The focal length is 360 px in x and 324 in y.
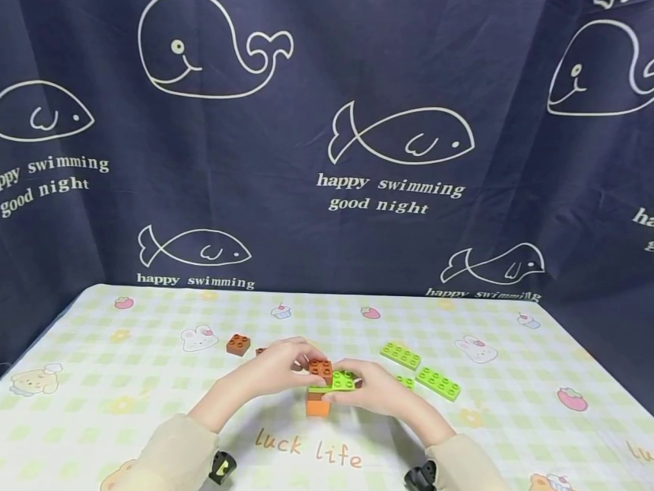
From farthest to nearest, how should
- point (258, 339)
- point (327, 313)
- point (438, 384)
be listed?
point (327, 313)
point (258, 339)
point (438, 384)

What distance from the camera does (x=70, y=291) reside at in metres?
0.687

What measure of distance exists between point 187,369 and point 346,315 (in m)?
0.322

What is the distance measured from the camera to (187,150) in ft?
1.945

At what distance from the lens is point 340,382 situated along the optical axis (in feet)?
1.648

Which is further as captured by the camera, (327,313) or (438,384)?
(327,313)

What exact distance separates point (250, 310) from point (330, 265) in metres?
0.194

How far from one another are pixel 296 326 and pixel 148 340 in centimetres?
27.3

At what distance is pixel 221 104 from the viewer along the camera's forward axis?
55.0 centimetres

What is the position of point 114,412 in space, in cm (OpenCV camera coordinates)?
(-30.4, 26.5, 49.3)

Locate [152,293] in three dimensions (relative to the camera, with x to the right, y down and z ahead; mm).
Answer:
(-380, 115, 751)

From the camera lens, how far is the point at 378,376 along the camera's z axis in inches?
18.98

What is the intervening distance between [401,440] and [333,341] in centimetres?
20.8

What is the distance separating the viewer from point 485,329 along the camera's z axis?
2.450 ft

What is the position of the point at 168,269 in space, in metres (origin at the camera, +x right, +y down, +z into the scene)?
(-0.343, 0.058, 0.747)

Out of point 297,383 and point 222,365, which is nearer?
point 297,383

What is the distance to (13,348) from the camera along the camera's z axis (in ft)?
1.810

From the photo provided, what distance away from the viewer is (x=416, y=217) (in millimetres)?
685

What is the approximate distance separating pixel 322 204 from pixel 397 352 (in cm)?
32.2

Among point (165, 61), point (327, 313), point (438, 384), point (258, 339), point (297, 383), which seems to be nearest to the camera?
point (297, 383)

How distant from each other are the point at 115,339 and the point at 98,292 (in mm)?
174

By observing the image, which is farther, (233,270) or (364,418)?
(233,270)

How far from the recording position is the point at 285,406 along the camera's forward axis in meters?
0.530
